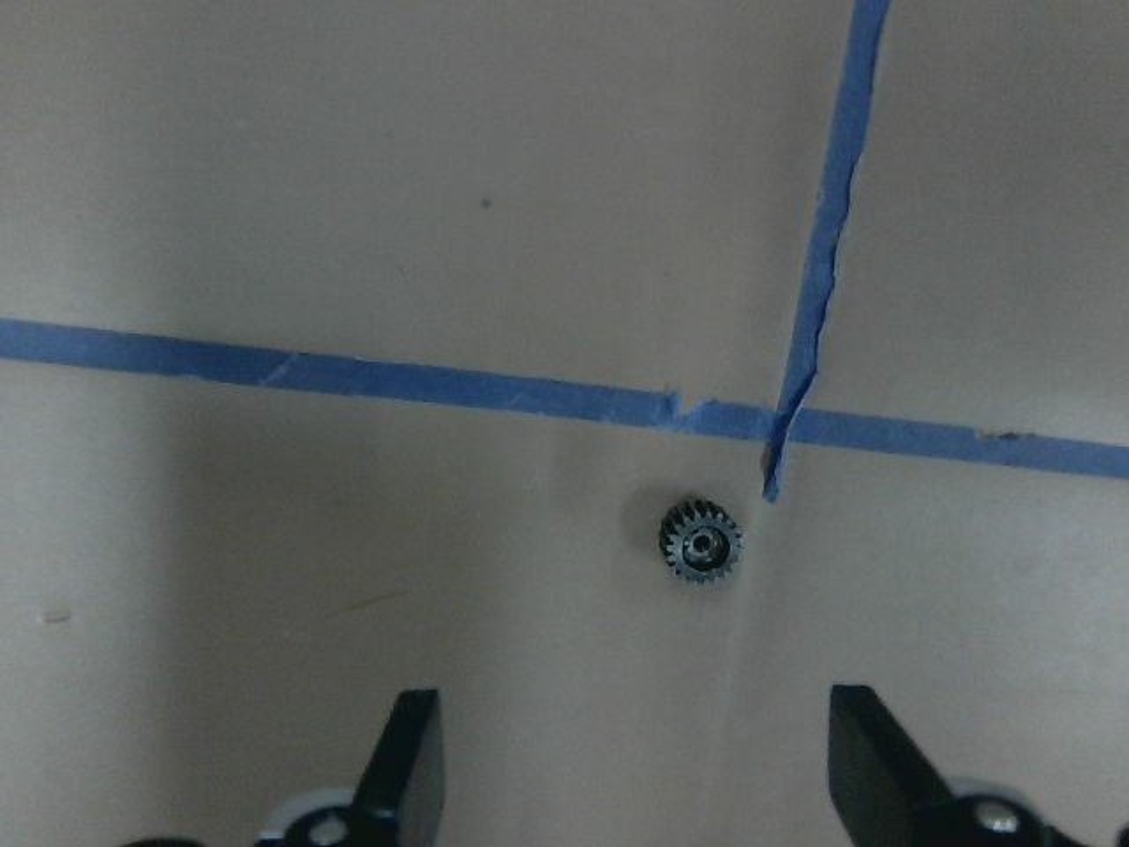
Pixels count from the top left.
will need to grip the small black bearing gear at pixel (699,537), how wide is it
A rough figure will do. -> Close to 2 centimeters.
